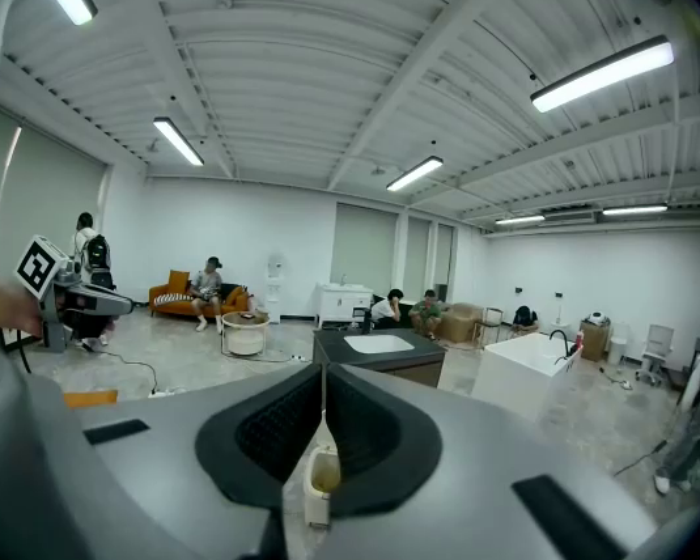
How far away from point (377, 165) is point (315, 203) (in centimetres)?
156.3

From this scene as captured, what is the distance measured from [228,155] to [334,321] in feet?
11.382

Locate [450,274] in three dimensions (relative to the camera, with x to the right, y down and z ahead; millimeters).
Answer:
(2672, -144, 5034)

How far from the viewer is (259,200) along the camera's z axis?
3434mm

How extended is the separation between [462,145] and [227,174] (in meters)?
3.815

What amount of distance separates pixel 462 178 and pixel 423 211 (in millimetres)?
1832

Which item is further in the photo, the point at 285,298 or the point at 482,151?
the point at 285,298

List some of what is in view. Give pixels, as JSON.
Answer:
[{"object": "bin", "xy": [322, 483]}]

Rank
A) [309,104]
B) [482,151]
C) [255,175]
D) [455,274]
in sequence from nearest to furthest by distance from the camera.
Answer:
[309,104], [482,151], [255,175], [455,274]

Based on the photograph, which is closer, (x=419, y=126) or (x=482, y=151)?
(x=419, y=126)

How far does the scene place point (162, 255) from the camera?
2.856 meters

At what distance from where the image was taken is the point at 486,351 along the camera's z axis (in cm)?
172.3

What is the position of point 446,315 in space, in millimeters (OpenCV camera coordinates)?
(1849, 685, 3617)

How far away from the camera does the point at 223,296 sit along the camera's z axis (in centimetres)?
311.9

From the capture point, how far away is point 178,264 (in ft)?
9.797

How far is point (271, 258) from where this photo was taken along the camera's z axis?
11.431 feet

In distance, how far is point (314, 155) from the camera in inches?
107.88

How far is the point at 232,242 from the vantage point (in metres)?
3.316
